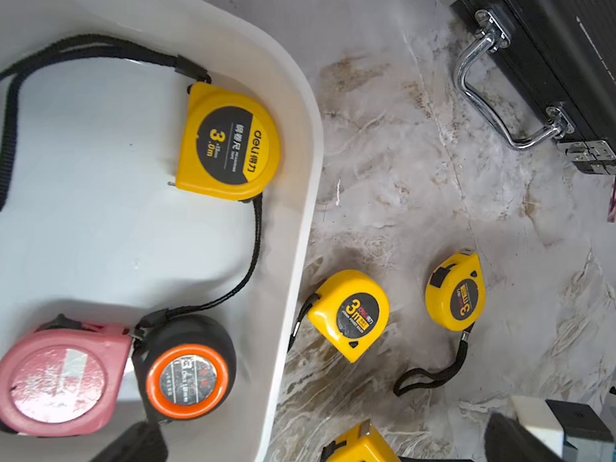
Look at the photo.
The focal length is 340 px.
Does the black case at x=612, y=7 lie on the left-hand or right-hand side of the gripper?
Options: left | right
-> right
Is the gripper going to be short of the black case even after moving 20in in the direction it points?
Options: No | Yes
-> No
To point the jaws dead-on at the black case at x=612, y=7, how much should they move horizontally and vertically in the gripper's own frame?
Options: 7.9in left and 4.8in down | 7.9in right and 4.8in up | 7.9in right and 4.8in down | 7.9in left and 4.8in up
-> 7.9in right and 4.8in up
